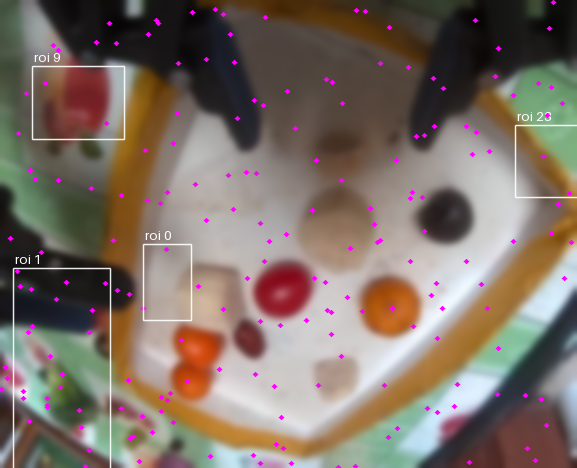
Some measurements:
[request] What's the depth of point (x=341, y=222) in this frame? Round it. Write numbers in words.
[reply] Thirteen centimetres.
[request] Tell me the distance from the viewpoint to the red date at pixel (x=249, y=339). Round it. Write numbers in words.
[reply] Twenty-one centimetres.
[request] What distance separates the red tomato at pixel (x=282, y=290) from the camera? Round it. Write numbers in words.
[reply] Seventeen centimetres.
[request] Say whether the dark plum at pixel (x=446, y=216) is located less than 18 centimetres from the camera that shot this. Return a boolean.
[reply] True
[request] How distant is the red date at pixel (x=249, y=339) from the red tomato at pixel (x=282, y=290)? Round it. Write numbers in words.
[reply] Six centimetres.
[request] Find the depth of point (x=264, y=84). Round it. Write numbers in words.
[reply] Fourteen centimetres.
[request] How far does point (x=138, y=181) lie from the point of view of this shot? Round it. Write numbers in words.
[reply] Fifteen centimetres.
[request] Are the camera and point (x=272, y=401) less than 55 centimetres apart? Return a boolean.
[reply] True
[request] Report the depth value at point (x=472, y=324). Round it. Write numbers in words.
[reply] Fifteen centimetres.
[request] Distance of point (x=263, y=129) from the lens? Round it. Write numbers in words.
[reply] Fifteen centimetres.
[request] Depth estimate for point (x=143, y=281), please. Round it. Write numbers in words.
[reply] Twenty-two centimetres.
